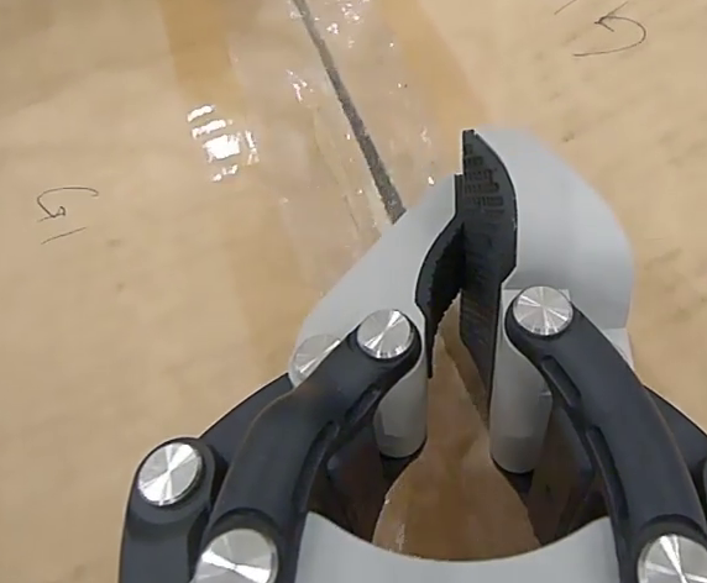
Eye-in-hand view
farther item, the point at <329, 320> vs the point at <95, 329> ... the point at <95, 329>
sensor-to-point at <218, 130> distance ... 16.8 cm
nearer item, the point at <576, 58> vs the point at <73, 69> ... the point at <576, 58>
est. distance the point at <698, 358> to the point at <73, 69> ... 19.2 cm
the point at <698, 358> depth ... 11.0 cm
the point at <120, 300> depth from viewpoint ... 15.8 cm
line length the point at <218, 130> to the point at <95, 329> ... 5.6 cm
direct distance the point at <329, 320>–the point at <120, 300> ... 8.1 cm
